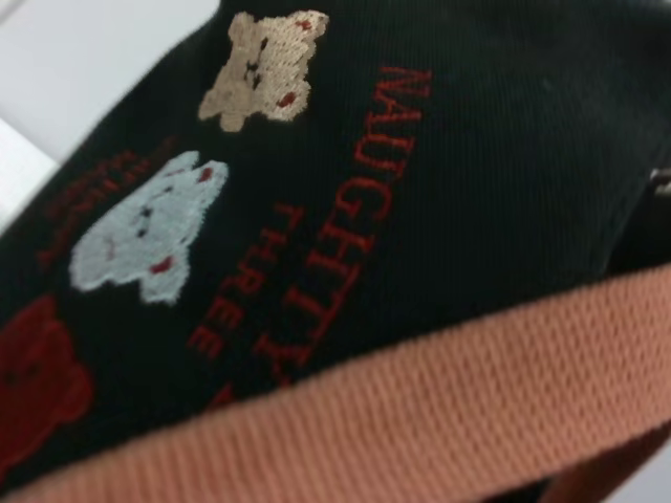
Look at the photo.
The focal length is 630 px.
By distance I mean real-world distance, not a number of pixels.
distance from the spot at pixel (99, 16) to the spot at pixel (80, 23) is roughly 2.1 centimeters
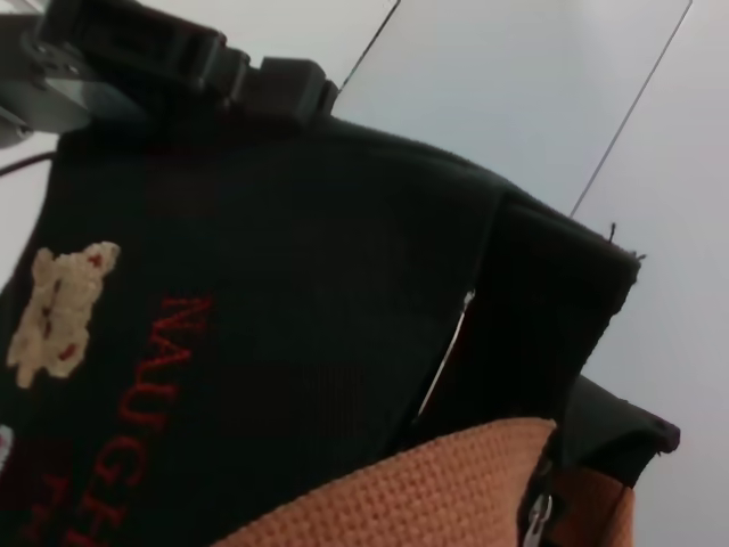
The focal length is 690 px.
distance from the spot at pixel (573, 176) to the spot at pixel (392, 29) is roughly 34.1 centimeters
